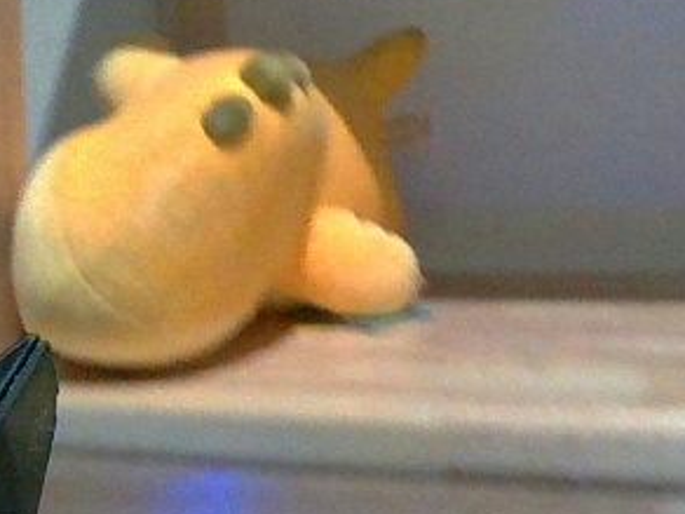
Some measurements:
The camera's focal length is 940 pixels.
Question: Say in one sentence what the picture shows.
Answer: The picture shows a plump orange-yellow plush animal lying on a pale wooden surface.

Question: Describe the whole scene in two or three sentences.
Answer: A rounded orange-yellow soft toy with dark spots for eyes rests on a light wooden board in front of a plain greyish backdrop. A dark gripper tip shows at the lower left, and there is a bluish glow near the bottom edge. The image is rather blurry and grainy.

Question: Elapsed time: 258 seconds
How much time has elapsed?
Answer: 258 seconds have elapsed.

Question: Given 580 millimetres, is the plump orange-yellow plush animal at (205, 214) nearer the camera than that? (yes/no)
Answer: yes

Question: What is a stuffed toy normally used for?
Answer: It is normally used for playing with, cuddling or decoration.

